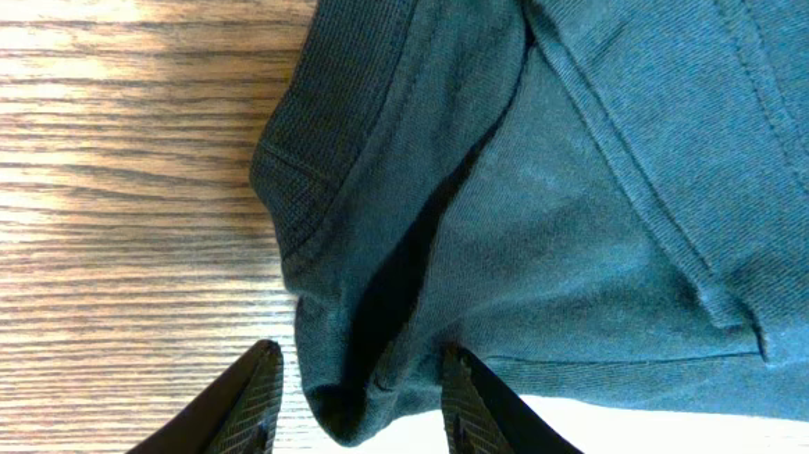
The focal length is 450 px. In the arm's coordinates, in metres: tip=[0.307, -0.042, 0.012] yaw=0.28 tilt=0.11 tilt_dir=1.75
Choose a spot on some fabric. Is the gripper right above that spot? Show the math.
Fabric: at (528, 175)
Going straight down, the gripper lands at: (361, 321)
Error right in the image ≈ 0.038 m
Error up in the image ≈ 0.037 m
Image right, in the arm's axes = (cos(yaw), sin(yaw)) = (cos(0.28), sin(0.28)) = (0.961, 0.276)
Image up, in the arm's axes = (-sin(yaw), cos(yaw)) = (-0.276, 0.961)
Move = error right · image right + error up · image up = 0.038 · (0.961, 0.276) + 0.037 · (-0.276, 0.961) = (0.026, 0.046) m
Goal = tip + move = (0.307, -0.042) + (0.026, 0.046) = (0.333, 0.004) m
Length of the move = √(0.026² + 0.046²) = 0.053 m
Lined up (within 0.02 m)? 0.053 ≥ 0.02, so no
